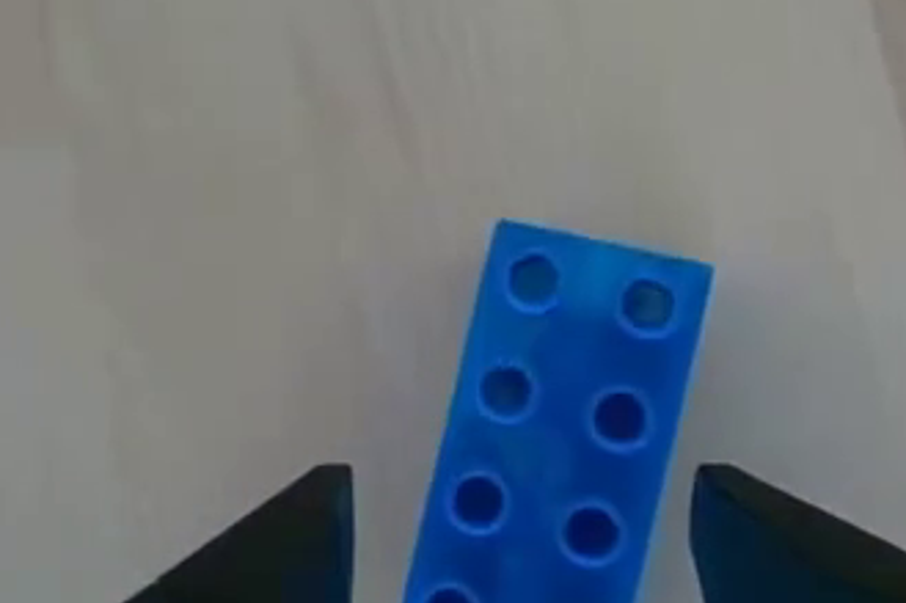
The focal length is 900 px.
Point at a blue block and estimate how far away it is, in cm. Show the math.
Position in the image: (541, 513)
Edges: (448, 433), (662, 486)
Apparent size = sqrt((662 - 448)**2 + (486 - 433)**2) = 220 px
Physical size ~ 3.1 cm
Distance = focal length * physical size / apparent size = 900 * 3.1 / 220 = 12.7 cm
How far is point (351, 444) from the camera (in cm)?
15.2
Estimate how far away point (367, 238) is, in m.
0.15
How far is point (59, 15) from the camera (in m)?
0.17
